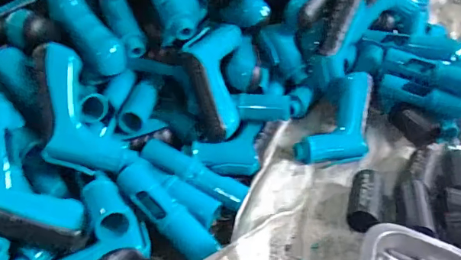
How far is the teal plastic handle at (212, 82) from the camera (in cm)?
49.0
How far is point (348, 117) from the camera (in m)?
0.50
